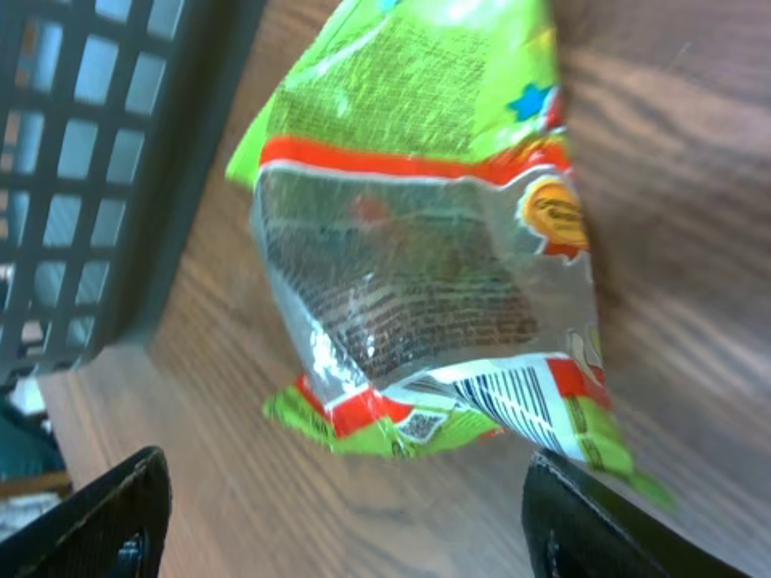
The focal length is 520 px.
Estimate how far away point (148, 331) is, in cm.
34.5
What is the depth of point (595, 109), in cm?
15.0
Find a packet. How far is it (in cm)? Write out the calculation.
Position in the image: (400, 159)
Endpoints: (268, 275), (583, 225)
Apparent size = sqrt((583 - 268)^2 + (275 - 225)^2) = 319 px
Actual size ≈ 8.3 cm
Distance = focal length * actual size / apparent size = 520 * 8.3 / 319 = 13.5 cm
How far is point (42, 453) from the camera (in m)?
1.872
